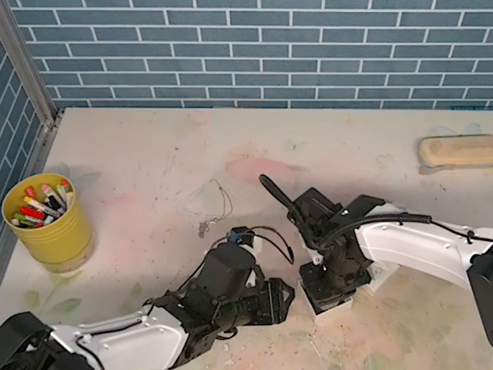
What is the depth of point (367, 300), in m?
0.95
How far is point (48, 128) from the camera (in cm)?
125.9
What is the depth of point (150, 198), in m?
1.08
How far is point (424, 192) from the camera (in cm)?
109.9
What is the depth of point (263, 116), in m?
1.24
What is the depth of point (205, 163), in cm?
114.6
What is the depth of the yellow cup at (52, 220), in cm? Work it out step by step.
Real size ~ 19.3 cm
Edges: (17, 175), (86, 265)
Size in pixels = sqrt((86 - 17)**2 + (265 - 175)**2) = 113 px
Focal length ~ 540 px
Distance = focal length * real size / size in pixels = 540 * 19.3 / 113 = 92.2 cm
